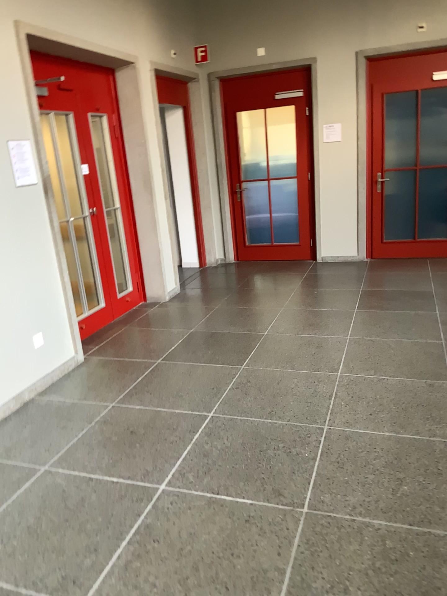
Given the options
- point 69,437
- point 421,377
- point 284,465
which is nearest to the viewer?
point 284,465

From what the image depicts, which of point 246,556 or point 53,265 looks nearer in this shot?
point 246,556

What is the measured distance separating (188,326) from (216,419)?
1.68 metres

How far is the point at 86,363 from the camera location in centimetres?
394

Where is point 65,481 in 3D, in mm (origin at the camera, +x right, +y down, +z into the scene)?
(-801, 935, 2492)

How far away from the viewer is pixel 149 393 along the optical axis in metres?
3.35

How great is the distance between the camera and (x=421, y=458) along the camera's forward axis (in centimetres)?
243

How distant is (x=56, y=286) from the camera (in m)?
3.71

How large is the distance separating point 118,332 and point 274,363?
63.0 inches

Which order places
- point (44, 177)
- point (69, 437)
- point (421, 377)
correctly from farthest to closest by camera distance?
point (44, 177) > point (421, 377) > point (69, 437)

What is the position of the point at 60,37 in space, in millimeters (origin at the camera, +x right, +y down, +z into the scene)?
(-1250, -1976, 3777)

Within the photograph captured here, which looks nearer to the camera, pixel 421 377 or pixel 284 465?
pixel 284 465

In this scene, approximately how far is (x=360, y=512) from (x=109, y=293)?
3.35m

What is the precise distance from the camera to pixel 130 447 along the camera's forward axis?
2.75 metres

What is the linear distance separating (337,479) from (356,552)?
1.42 feet

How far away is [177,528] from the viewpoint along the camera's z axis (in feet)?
6.95

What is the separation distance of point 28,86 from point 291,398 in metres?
2.71

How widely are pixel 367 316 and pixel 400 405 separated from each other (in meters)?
1.58

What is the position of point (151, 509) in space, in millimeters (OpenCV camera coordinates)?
(-331, 968, 2244)

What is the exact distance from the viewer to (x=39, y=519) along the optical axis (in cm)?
225

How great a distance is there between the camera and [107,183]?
4816 millimetres

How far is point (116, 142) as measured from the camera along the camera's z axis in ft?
16.2

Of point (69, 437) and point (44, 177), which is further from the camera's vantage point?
point (44, 177)
